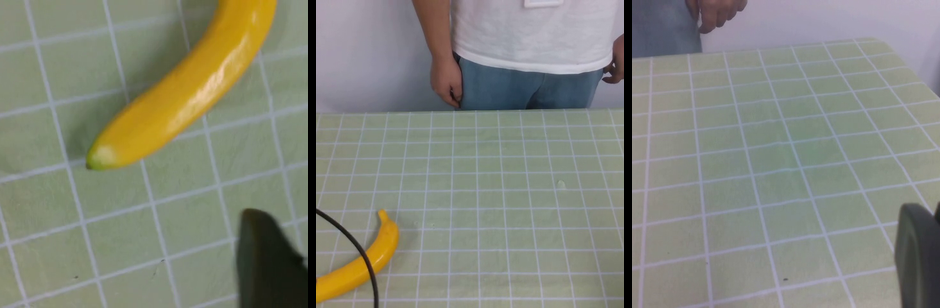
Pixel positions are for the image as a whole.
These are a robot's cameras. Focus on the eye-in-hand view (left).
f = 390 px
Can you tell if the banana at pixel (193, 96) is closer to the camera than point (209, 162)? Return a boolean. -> True
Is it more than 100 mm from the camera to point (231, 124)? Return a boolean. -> True
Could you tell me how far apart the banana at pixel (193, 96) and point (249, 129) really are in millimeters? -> Roughly 65 mm
